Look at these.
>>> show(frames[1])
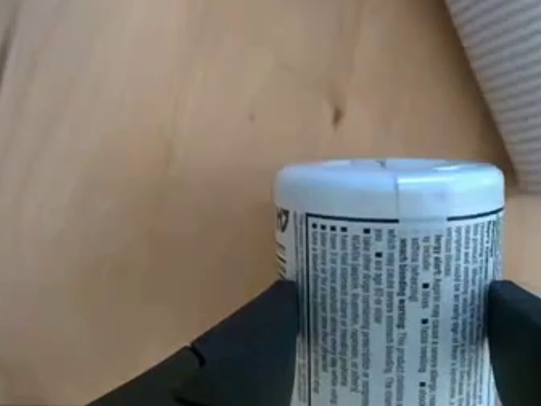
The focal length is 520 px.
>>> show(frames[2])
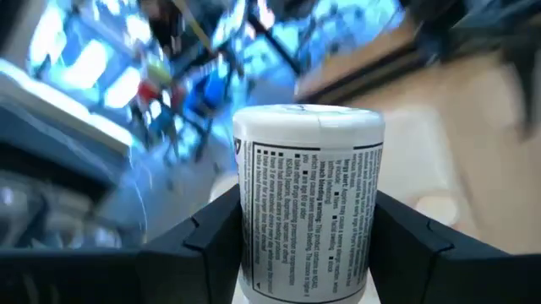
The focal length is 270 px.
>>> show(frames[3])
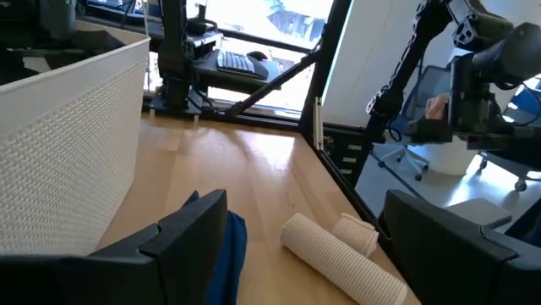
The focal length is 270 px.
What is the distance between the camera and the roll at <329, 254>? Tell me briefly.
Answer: The depth at the roll at <329, 254> is 33.2 centimetres.
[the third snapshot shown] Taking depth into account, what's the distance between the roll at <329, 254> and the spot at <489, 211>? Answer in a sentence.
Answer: A straight line from the roll at <329, 254> to the spot at <489, 211> would be 60.4 centimetres long.
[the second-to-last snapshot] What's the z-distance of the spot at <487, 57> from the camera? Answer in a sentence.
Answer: By my estimate, the spot at <487, 57> is 46.0 centimetres from the camera.
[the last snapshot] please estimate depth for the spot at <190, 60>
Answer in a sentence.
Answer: From where the picture was taken, the spot at <190, 60> is about 66.6 centimetres away.
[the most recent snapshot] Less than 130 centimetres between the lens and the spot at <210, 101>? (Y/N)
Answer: Y.
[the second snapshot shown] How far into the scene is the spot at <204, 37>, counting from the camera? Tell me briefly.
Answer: The spot at <204, 37> is at a depth of 261.8 centimetres.
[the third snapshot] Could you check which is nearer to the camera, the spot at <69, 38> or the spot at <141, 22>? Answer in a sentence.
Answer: Comparing the spot at <69, 38> with the spot at <141, 22>, the nearer to the camera is the spot at <69, 38>.
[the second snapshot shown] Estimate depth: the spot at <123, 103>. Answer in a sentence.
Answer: The distance between the camera and the spot at <123, 103> comes out to 314.9 centimetres.
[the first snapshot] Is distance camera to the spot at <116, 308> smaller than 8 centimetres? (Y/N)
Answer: N.
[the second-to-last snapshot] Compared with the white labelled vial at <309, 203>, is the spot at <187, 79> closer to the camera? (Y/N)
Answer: N.
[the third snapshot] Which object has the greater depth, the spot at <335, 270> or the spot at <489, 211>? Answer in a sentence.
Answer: Comparing how far the spot at <335, 270> and the spot at <489, 211> are from the camera, the farther is the spot at <489, 211>.
